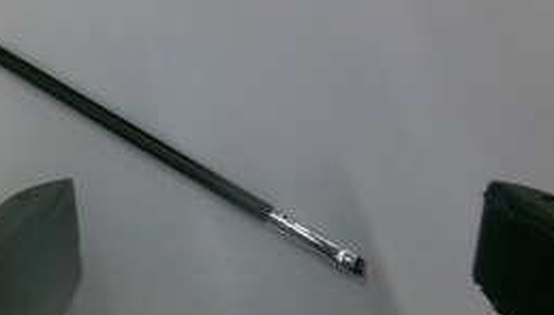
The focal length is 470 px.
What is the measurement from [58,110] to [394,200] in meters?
0.115

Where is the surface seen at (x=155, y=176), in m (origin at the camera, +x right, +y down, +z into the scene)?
(-0.040, 0.006, 0.149)

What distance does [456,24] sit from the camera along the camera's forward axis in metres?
0.167

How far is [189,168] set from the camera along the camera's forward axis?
0.148 metres

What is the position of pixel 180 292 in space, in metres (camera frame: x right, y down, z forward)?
(-0.031, 0.043, 0.145)

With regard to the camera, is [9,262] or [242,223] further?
[242,223]

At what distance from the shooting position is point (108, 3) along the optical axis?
0.157 m

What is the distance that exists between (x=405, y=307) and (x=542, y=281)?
75 millimetres

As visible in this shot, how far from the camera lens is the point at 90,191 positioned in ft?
0.481

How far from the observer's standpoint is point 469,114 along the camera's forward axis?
16.3 cm

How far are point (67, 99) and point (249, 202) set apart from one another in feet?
0.225

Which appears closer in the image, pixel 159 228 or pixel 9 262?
pixel 9 262

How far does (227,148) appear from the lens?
153 mm

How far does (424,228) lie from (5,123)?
14.3cm

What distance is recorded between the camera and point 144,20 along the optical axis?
0.157m

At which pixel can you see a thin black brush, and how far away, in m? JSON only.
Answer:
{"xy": [167, 159], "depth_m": 0.148}

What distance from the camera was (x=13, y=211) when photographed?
8.0 cm
